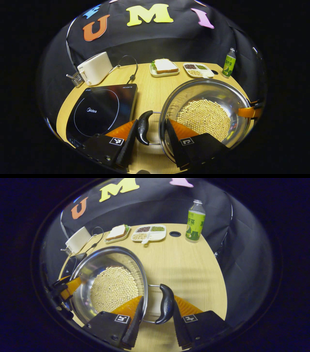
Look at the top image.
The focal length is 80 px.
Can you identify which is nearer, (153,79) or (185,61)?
(153,79)

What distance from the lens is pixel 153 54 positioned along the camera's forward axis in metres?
0.531

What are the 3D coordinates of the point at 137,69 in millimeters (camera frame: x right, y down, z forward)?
(-102, -127, 437)

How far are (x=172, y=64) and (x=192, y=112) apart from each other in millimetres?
292

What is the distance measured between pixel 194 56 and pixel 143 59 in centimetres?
42.3

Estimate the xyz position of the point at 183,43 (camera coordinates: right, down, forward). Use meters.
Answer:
(0.219, -0.381, 0.466)

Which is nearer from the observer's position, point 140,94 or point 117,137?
point 117,137

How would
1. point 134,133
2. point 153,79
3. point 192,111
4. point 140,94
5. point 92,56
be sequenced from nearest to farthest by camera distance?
point 134,133
point 192,111
point 140,94
point 153,79
point 92,56

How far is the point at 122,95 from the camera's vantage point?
212mm

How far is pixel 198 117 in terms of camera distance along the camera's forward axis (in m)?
0.175

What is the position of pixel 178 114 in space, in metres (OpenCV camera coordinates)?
(0.066, 0.081, 0.190)

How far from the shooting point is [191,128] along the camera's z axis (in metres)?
0.154

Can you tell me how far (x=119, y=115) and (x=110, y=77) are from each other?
34.3 centimetres

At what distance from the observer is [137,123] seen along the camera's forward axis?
0.124m

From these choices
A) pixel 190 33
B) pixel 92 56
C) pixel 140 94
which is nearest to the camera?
pixel 140 94

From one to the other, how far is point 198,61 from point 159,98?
56.6 cm

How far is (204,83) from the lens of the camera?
0.198m

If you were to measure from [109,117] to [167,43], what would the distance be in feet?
1.934

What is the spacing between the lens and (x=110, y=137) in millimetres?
64

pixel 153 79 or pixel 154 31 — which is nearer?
pixel 153 79

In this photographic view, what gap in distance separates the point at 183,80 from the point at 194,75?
0.200 ft

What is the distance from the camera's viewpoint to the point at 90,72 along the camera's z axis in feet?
0.967

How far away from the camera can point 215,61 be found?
49.8cm
